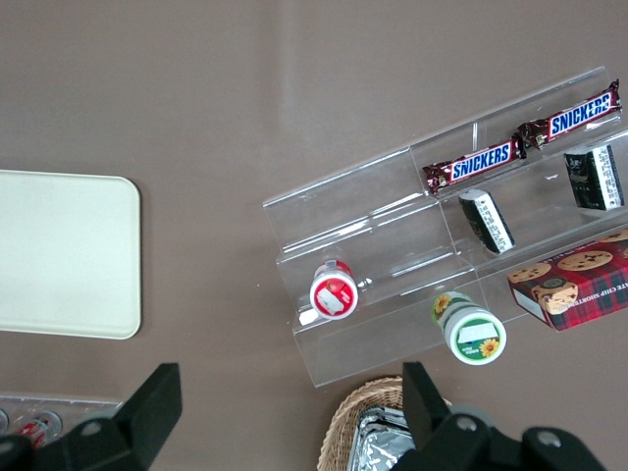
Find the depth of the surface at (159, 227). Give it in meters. 0.597 m
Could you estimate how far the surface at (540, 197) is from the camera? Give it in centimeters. 56.1 cm
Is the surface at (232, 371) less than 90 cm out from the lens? yes
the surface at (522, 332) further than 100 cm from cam no
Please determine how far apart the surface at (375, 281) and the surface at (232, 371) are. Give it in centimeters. 27.0 cm
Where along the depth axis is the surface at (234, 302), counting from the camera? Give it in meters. 0.604 m
